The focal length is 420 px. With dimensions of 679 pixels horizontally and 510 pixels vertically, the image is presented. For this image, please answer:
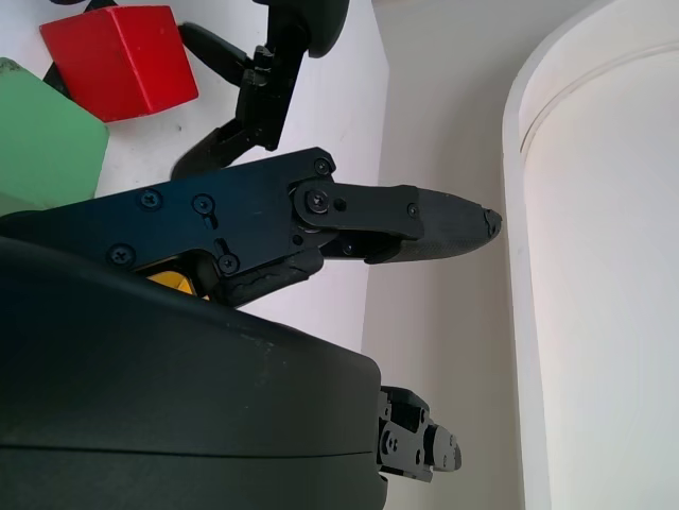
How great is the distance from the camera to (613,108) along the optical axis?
0.877 metres

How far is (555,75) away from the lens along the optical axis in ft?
3.015

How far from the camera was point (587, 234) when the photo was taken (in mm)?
773

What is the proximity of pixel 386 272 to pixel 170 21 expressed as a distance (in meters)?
0.632

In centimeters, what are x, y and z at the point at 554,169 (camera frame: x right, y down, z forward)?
(42.4, -17.8, 85.3)

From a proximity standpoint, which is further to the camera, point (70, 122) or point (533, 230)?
point (533, 230)

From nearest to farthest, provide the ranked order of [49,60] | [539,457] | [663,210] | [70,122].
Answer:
1. [70,122]
2. [49,60]
3. [539,457]
4. [663,210]

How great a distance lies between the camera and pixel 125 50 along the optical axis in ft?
0.668

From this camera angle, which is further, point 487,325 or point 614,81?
point 614,81

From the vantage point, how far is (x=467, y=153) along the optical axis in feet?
3.055

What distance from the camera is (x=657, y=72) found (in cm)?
88.7

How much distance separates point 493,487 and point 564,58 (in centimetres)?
86.7

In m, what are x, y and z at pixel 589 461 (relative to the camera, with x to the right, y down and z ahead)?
(0.363, 0.309, 0.622)

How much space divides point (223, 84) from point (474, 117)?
29.90 inches

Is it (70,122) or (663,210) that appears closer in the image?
(70,122)

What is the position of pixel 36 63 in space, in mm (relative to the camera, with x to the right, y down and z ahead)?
(-152, -94, 202)

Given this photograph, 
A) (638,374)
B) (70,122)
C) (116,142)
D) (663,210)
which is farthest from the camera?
(663,210)

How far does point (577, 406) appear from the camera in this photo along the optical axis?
0.656m

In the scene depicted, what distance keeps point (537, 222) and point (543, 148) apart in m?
0.186

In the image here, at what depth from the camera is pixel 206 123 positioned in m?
0.332

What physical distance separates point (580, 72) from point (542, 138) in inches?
7.64

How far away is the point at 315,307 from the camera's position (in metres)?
0.546

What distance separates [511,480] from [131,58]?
699 millimetres
